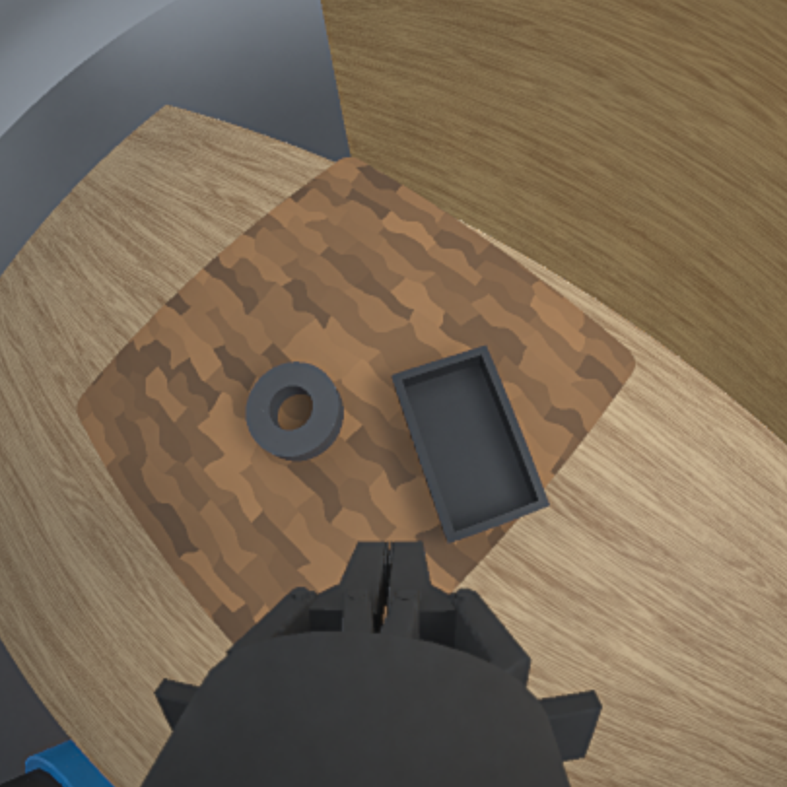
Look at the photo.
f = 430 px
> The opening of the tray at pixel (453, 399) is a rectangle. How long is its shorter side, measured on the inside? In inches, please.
2.2
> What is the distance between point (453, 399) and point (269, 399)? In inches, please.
5.1
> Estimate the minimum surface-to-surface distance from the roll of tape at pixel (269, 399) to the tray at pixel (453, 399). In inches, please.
1.5
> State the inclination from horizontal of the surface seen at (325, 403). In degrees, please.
0
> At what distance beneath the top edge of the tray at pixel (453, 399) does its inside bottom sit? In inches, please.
0.7
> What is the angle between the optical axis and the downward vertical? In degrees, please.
19
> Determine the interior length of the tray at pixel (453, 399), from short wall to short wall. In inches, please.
4.1
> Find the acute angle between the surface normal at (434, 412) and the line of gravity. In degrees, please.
0
